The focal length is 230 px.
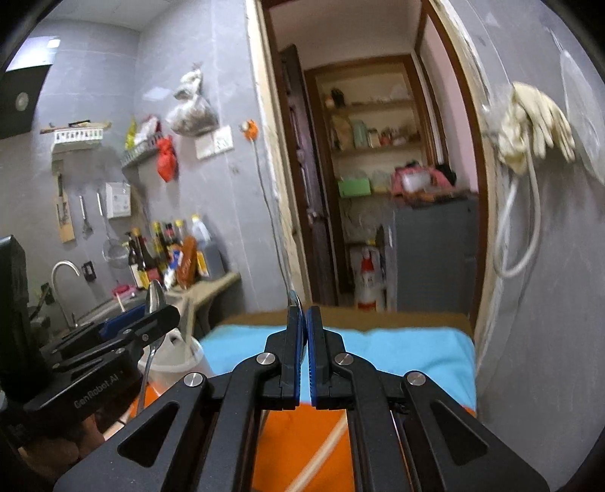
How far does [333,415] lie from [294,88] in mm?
1588

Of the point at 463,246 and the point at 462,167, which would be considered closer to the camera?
the point at 463,246

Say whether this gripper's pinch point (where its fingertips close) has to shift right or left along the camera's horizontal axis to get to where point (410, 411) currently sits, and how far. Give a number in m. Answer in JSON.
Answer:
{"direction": "right", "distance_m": 0.032}

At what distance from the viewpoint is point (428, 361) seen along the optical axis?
0.926 ft

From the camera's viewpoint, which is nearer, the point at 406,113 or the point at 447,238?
the point at 447,238

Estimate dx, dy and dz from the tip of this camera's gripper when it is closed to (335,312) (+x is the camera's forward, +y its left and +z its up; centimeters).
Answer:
(34.8, -7.3, -8.9)

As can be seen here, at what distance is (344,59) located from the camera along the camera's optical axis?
1440mm

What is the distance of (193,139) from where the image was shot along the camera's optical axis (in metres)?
0.765

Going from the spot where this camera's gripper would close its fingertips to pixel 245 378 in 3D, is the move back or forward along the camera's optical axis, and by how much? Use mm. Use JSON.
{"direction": "back", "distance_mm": 62}

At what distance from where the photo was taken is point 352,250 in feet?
6.572

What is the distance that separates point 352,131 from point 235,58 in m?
1.339

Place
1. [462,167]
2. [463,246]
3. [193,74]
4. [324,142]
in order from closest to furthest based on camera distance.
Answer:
[193,74]
[463,246]
[462,167]
[324,142]

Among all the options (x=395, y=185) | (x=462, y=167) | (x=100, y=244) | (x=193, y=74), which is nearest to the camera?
(x=193, y=74)

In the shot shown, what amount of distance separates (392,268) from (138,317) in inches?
46.26

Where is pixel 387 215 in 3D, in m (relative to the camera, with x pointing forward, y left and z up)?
(1.144, -0.456, 0.193)

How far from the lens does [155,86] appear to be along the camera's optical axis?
2.430 feet

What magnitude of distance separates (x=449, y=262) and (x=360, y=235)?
3.385ft

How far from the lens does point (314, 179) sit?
4.402 feet

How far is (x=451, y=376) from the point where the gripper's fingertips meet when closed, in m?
0.287

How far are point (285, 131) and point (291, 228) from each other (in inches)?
13.51

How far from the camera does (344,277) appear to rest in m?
2.060

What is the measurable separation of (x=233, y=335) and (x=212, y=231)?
0.534 metres

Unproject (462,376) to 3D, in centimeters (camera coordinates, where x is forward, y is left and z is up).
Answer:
(24.4, -23.8, -18.1)

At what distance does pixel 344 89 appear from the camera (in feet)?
5.403

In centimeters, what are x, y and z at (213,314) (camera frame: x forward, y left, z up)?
(100.4, 40.6, -28.6)

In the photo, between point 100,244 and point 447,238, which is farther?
point 447,238

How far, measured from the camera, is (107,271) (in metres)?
0.762
